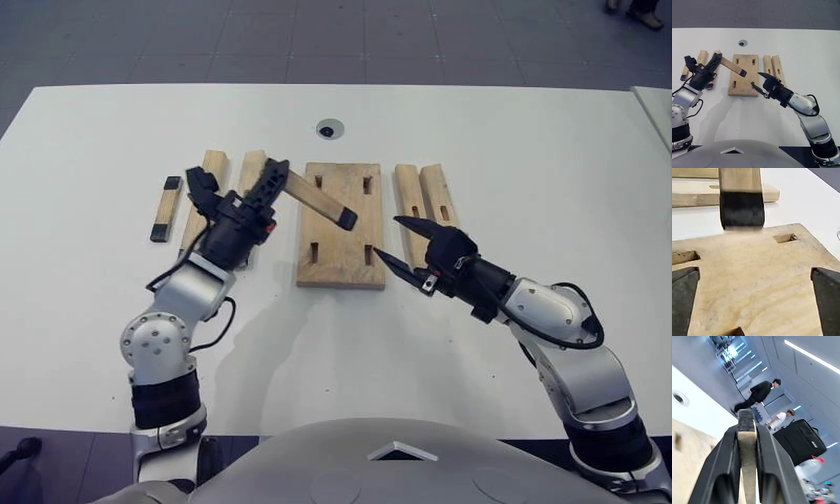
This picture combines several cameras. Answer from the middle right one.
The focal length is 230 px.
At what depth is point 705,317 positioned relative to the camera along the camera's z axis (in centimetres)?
17.0

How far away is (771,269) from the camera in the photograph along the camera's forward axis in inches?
9.12

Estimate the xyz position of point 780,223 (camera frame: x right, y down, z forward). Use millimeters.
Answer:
(37, -44, 351)

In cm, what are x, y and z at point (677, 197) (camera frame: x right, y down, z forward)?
(-9.6, -6.6, 28.5)

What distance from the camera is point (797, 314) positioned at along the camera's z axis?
0.199 m

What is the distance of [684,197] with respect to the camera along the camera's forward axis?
0.289 meters

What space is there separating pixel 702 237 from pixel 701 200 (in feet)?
0.302

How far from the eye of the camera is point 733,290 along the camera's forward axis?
0.644 feet

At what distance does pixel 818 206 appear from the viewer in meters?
0.443

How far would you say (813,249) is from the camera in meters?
0.282

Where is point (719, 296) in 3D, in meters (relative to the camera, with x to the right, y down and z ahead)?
(-0.030, 0.037, 0.187)

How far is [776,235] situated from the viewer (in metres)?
0.281

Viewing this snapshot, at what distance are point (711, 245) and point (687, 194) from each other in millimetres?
96

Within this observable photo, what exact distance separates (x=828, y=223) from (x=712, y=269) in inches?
10.44

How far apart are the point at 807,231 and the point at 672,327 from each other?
26.0 centimetres

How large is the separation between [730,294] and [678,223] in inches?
4.97

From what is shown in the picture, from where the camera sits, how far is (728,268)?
21.4 centimetres
